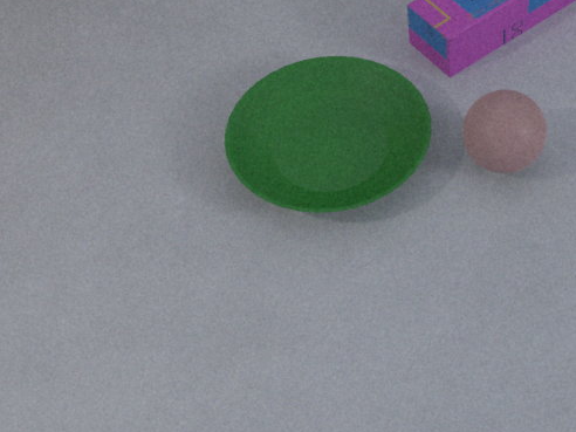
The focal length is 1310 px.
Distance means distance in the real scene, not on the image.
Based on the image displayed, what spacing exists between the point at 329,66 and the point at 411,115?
77 millimetres

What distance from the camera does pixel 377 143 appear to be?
3.028 feet

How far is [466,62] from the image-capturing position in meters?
0.96

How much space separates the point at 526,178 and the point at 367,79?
0.459 feet

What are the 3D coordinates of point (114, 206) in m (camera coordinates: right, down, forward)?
(-0.122, -0.007, 0.922)

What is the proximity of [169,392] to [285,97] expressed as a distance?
246 mm

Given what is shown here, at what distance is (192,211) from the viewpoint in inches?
35.84

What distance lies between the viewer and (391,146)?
3.008 feet

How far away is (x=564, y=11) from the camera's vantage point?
0.99 metres

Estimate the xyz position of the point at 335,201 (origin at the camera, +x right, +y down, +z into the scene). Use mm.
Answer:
(32, -9, 882)

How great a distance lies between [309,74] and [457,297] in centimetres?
21.5

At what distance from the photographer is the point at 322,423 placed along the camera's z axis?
796mm

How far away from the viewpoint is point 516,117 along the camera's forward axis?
856mm

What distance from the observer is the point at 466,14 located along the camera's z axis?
37.00 inches

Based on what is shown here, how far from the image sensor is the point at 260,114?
94.1 cm

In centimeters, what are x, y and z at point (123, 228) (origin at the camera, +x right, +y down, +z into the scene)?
(-11.4, 0.9, 90.8)
